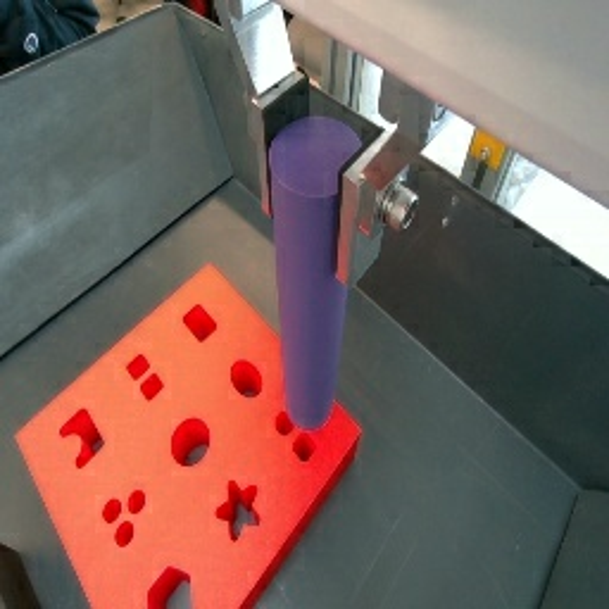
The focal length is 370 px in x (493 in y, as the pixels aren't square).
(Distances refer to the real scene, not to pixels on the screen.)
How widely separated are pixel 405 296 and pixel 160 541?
1.041 ft

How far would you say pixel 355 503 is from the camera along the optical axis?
36.2 centimetres

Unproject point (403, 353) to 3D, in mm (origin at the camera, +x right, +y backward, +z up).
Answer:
(126, -443, -44)

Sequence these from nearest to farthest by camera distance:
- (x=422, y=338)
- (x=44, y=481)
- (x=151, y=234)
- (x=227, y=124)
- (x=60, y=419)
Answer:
(x=44, y=481)
(x=60, y=419)
(x=422, y=338)
(x=151, y=234)
(x=227, y=124)

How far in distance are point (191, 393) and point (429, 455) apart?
24.7 centimetres

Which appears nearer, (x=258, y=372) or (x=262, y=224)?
(x=258, y=372)

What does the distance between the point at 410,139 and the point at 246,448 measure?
0.277m

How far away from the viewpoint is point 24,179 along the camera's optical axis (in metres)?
0.444

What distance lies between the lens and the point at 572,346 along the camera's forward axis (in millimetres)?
329

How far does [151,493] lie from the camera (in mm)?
317

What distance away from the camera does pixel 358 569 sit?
1.097ft

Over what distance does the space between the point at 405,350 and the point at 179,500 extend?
276mm

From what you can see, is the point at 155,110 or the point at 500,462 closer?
the point at 500,462

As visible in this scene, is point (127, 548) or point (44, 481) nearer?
point (127, 548)

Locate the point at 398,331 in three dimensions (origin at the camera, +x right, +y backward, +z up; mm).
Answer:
(124, -456, -25)

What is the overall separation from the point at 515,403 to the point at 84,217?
1.762 feet

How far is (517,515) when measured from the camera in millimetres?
358

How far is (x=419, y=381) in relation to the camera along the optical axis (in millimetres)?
425

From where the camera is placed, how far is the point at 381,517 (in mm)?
356

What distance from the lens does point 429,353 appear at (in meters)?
0.443

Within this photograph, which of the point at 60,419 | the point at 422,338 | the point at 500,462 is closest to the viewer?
the point at 60,419

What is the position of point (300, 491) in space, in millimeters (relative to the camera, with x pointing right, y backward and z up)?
(3, -320, -121)

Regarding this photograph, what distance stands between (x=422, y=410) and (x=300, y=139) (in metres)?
0.338
